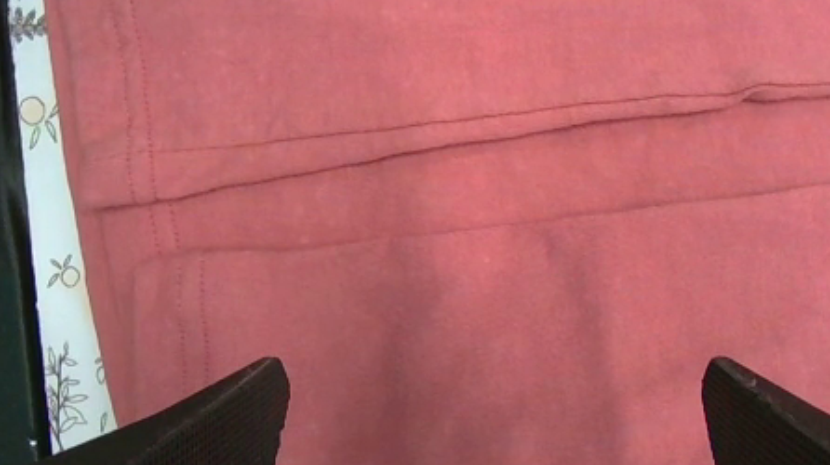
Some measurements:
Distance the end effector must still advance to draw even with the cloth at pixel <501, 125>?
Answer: About 9.8 cm.
